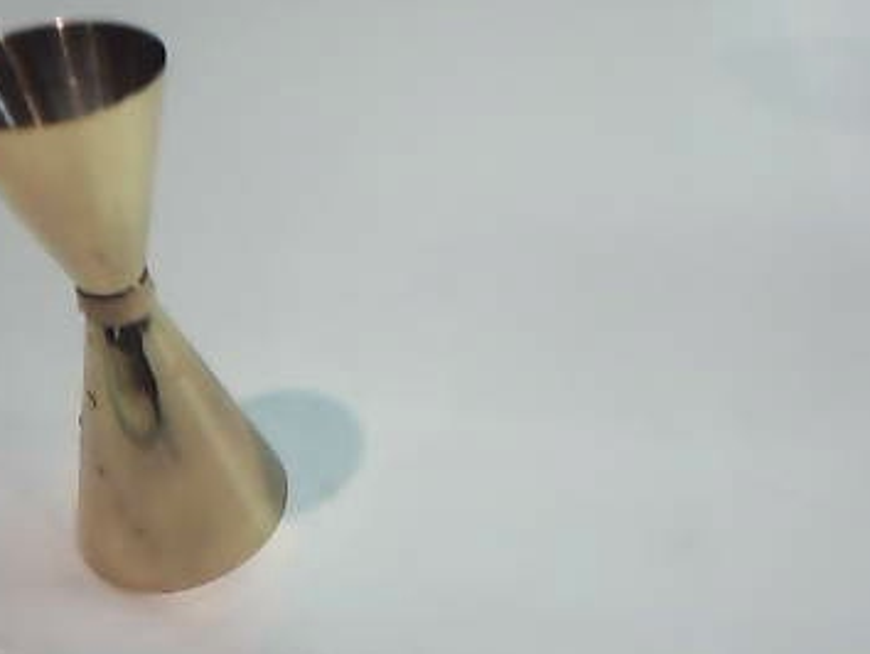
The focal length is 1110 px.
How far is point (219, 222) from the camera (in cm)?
37.8
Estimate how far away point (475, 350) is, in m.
0.319
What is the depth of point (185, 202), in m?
0.389
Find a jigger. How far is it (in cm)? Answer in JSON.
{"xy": [151, 394], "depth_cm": 24.5}
